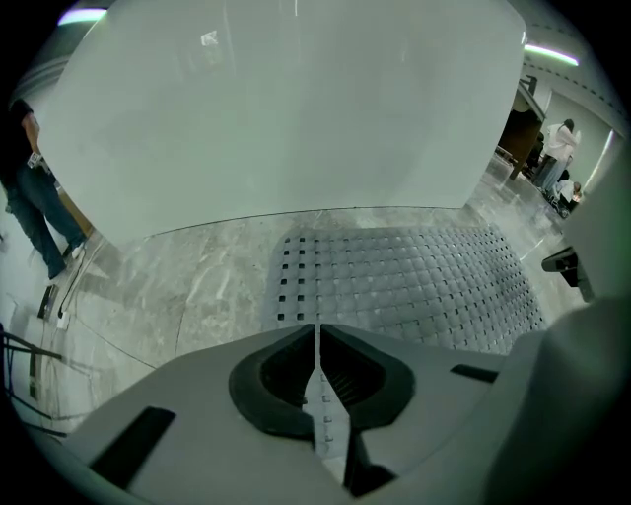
Comparing point x=399, y=211 and point x=379, y=261, the smaller distance from the camera belongs to point x=379, y=261.
The depth of point x=177, y=239 is 314 mm.
The Euclidean distance from point x=399, y=211 to point x=181, y=252 measures 539 mm.
From the viewpoint of this photo, point x=248, y=213 is 329 mm away.
A string stretched from point x=440, y=202 to point x=248, y=213 would measure 496 mm.
Along the camera's viewing axis, point x=370, y=167 is 260 mm out.
Taking depth into account, point x=379, y=261 and point x=177, y=239 are 489 mm apart.
